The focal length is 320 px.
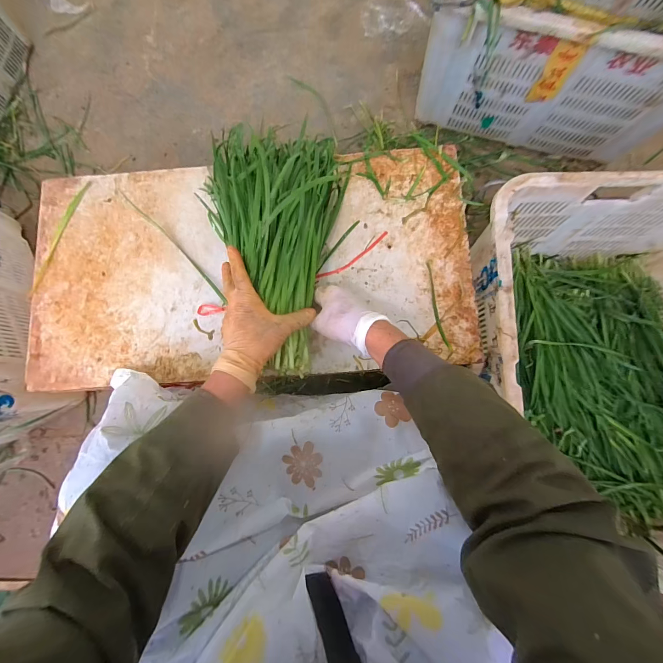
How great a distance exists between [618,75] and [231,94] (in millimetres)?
940

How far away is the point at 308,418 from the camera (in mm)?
464

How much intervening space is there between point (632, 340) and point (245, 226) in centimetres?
80.3

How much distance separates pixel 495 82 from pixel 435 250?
490 millimetres

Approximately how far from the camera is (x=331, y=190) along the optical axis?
1.828 feet

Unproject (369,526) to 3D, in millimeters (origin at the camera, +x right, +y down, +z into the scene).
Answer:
(45, 229, 371)

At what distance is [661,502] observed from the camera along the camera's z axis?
604 millimetres

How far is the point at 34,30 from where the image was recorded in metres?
0.970

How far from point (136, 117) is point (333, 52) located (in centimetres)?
61.0

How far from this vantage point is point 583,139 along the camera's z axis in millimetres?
787

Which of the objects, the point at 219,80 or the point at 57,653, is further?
the point at 219,80

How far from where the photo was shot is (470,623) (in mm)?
304

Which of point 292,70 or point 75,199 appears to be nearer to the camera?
point 75,199

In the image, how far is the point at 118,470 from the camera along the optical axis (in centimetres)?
32.0

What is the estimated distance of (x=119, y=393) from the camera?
0.446m

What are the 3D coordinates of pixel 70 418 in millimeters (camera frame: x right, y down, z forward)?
(-675, 225, 821)

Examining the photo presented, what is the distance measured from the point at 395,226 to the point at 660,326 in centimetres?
59.9

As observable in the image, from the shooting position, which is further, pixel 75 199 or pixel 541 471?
pixel 75 199

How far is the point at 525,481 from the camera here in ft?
0.863

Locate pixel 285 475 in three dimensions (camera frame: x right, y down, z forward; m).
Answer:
(-0.068, 0.211, 0.464)

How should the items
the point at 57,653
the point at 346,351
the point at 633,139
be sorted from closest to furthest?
the point at 57,653 → the point at 346,351 → the point at 633,139

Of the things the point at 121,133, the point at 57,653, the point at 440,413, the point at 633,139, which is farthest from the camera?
the point at 121,133

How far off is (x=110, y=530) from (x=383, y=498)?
10.66 inches
